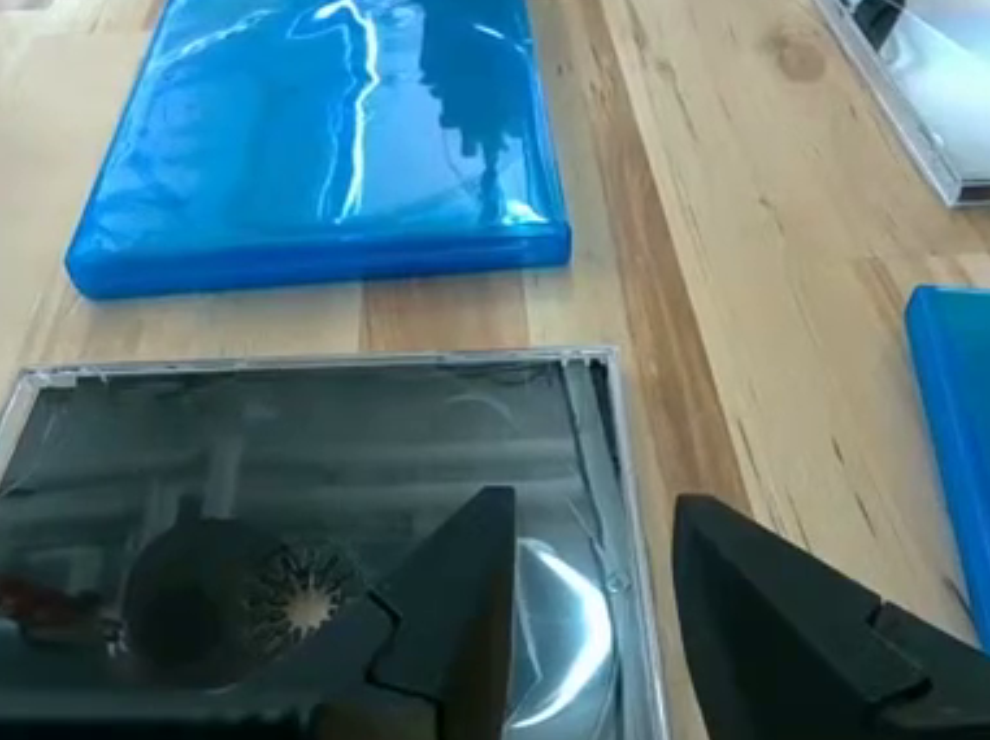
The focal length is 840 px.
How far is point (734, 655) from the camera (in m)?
0.08
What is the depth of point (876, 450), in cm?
19.4
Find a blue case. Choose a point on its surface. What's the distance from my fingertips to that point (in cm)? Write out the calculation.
Where the fingertips would meet: pixel (611, 537), depth: about 11.0 cm
Blue case: pixel (333, 151), depth: about 25.2 cm
Forward = object depth - fingertip depth = 25.2 - 11.0 = 14.2 cm
Right of the fingertips: about -7.0 cm
Down from the fingertips: about -9.1 cm
Straight-line distance = sqrt(forward^2 + right^2 + down^2) = sqrt(14.2^2 + (-7.0)^2 + (-9.1)^2) = 18.3 cm
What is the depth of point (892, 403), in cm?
20.3
